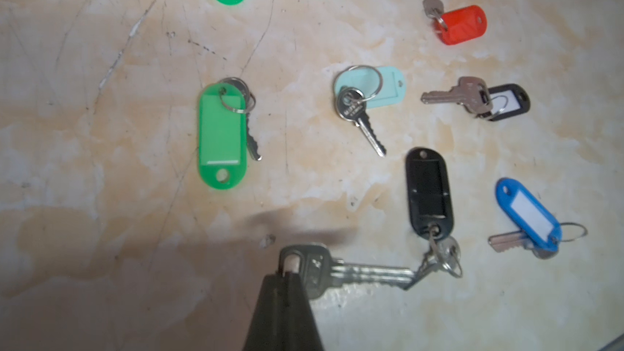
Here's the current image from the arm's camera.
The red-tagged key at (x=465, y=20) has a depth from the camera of 0.173 m.
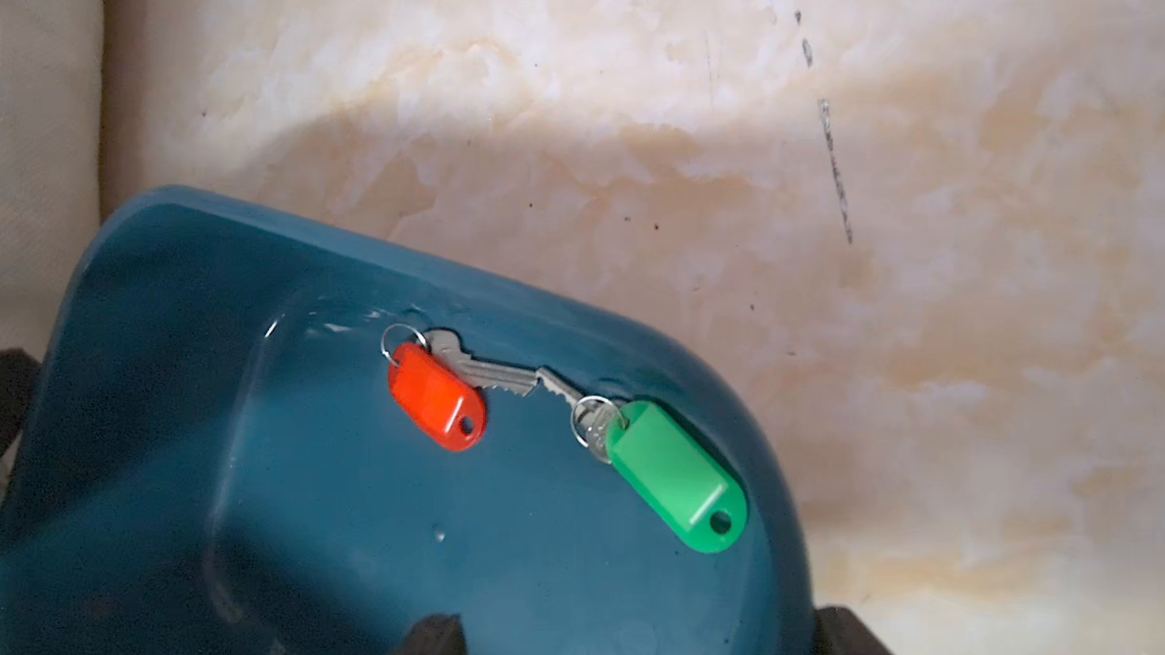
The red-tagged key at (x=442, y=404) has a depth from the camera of 0.186 m.
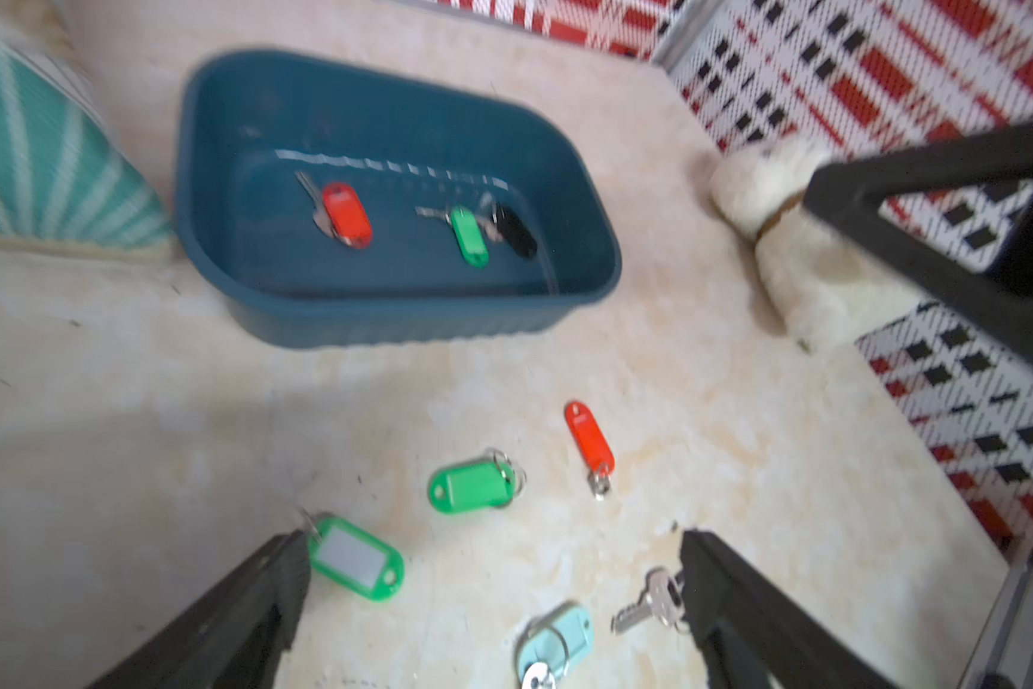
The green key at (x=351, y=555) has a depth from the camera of 0.191 m.
